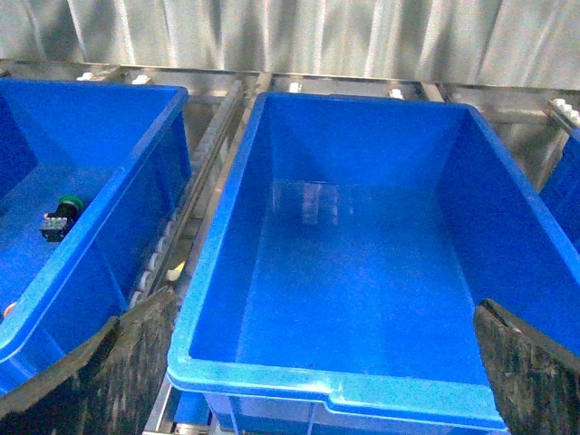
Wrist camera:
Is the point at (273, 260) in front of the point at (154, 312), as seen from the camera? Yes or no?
No.
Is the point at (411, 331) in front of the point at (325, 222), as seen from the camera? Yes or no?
Yes.
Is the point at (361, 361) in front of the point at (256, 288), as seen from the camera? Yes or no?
Yes.
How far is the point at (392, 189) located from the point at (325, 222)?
16.9cm.
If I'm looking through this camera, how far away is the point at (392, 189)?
70.5cm.
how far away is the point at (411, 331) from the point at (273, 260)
22.4cm.
